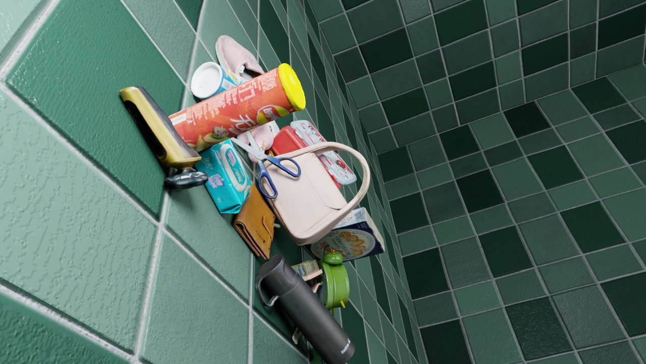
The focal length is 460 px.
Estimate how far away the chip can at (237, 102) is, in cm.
69.2
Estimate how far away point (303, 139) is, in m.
1.05
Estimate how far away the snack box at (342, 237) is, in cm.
118.8
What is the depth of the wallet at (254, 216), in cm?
90.0
